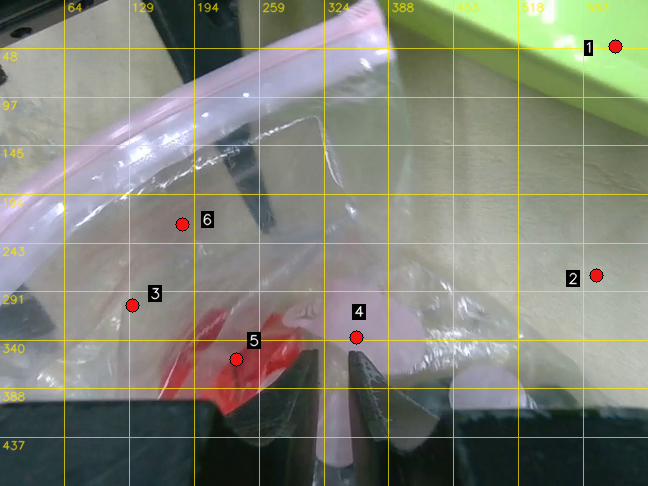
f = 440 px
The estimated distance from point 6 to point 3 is 5 centimetres.
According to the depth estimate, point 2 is 19 centimetres from the camera.
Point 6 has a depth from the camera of 21 centimetres.
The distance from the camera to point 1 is 18 centimetres.
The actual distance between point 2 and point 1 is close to 10 centimetres.
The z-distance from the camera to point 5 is 19 centimetres.
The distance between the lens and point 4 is 19 centimetres.
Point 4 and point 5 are 5 centimetres apart.
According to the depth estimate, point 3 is 21 centimetres from the camera.
